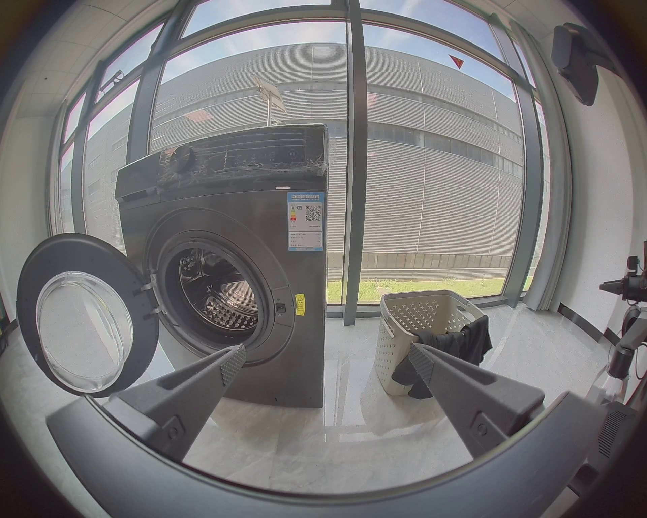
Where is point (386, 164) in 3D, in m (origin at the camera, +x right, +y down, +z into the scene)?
(0.350, -0.528, 0.880)

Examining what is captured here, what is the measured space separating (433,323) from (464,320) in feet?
0.548

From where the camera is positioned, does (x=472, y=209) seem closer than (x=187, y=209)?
No

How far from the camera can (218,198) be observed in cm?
30.7

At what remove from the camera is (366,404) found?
0.555 metres

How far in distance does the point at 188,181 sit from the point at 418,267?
4.027 ft

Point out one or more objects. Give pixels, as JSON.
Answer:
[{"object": "steel drum", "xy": [218, 293]}]

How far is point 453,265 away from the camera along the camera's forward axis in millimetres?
1075

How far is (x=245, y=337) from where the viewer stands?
0.437 meters

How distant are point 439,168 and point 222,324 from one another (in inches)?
52.59

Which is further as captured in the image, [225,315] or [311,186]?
[225,315]

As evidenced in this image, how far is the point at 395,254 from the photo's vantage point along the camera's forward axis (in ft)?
3.457

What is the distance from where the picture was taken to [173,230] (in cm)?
33.4

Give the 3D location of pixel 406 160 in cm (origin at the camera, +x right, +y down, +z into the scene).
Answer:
(47.5, -56.3, 86.6)

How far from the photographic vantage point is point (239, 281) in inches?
25.83

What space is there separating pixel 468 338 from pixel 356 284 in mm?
596

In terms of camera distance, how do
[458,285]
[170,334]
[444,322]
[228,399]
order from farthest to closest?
[458,285] → [444,322] → [228,399] → [170,334]

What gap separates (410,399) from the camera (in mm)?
546
